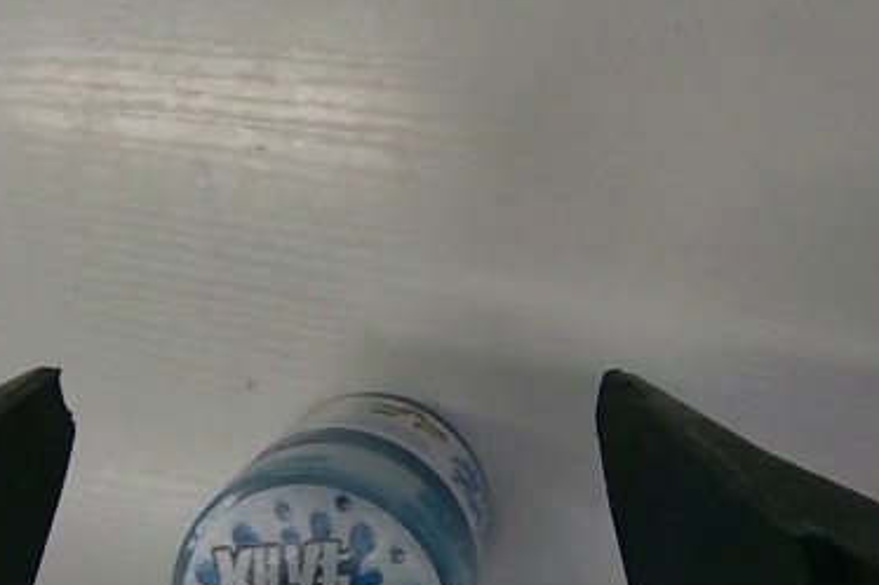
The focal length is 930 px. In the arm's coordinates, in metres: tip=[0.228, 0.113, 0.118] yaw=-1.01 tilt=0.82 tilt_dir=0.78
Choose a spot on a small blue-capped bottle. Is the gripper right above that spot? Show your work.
Small blue-capped bottle: at (327, 574)
Going straight down, the gripper lands at: (435, 317)
Error right in the image: about -0.010 m
Error up in the image: about -0.047 m
Image right, in the arm's axes = (cos(yaw), sin(yaw)) = (cos(-1.01), sin(-1.01)) = (0.532, -0.847)
Image up, in the arm's axes = (-sin(yaw), cos(yaw)) = (0.847, 0.532)
Move = error right * image right + error up * image up = -0.010 * (0.532, -0.847) + (-0.047) * (0.847, 0.532) = (-0.045, -0.017) m
Goal = tip + move = (0.228, 0.113) + (-0.045, -0.017) = (0.183, 0.096) m
Length of the move = sqrt((-0.045)^2 + (-0.017)^2) = 0.048 m
Lined up (within 0.02 m)? 0.048 >= 0.02, so no
